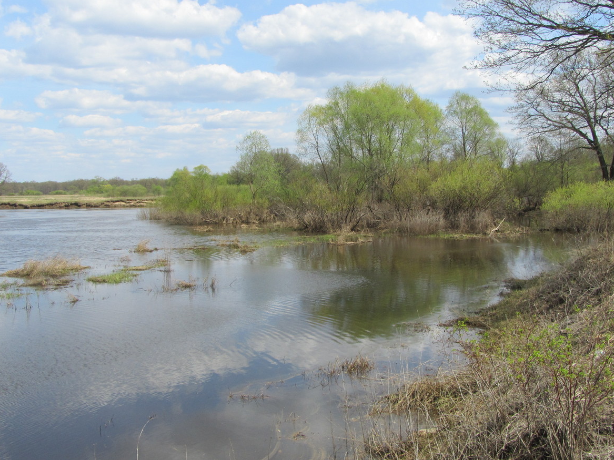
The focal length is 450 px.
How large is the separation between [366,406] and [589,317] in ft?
11.6

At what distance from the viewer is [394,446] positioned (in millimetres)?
4491

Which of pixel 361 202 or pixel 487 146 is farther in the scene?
pixel 487 146

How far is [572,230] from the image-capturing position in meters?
24.5

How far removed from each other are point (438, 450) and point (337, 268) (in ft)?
40.3

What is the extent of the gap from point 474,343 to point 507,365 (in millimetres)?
1332

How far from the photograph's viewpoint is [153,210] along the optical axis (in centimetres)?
4415

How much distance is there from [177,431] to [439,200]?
74.6 feet

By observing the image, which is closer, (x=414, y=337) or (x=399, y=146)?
(x=414, y=337)

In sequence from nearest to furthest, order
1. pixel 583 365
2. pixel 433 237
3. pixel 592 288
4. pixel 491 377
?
pixel 583 365 < pixel 491 377 < pixel 592 288 < pixel 433 237

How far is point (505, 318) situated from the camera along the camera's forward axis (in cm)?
846

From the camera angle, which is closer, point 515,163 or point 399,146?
point 399,146

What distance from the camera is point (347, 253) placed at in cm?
1986

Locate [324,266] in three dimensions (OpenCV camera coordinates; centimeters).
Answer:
(69, 135, 1685)

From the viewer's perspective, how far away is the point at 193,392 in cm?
658

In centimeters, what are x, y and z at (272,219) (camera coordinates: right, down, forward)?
(-258, -80, 3465)

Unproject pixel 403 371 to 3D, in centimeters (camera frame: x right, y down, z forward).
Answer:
(141, 206, 652)

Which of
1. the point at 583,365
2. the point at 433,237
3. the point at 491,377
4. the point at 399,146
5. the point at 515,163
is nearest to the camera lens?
the point at 583,365

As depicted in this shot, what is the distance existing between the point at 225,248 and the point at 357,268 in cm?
832

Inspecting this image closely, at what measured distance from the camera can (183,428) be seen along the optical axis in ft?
18.3

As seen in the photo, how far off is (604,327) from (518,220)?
28140mm

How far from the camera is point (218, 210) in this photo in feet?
121

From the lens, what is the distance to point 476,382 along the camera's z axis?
5.15m
